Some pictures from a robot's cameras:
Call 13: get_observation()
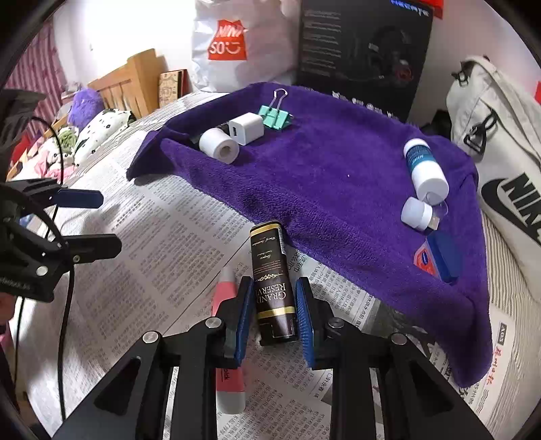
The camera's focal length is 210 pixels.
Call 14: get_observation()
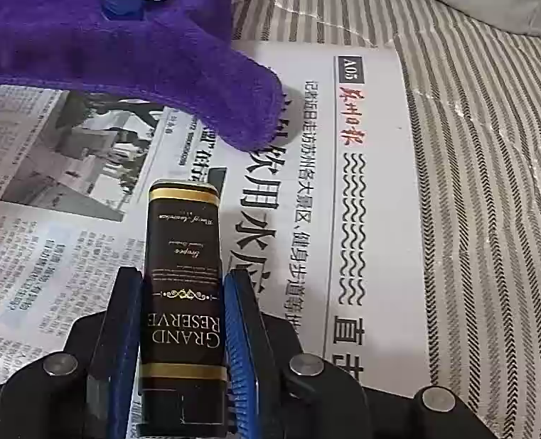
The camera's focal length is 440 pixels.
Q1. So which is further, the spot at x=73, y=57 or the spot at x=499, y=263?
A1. spot at x=73, y=57

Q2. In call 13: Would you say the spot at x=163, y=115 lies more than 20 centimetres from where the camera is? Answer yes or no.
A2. Yes.

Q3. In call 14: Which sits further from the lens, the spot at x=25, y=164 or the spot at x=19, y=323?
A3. spot at x=25, y=164

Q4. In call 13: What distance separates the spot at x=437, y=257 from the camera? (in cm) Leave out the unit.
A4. 10.0

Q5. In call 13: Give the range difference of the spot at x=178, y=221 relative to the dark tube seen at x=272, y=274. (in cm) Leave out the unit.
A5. 4.2

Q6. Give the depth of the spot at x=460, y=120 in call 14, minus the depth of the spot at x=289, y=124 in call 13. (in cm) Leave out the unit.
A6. -3.3

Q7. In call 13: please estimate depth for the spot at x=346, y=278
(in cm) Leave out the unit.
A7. 13.0

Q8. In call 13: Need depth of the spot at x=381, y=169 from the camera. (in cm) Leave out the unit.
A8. 19.3

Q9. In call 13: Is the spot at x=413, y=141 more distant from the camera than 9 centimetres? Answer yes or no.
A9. Yes.

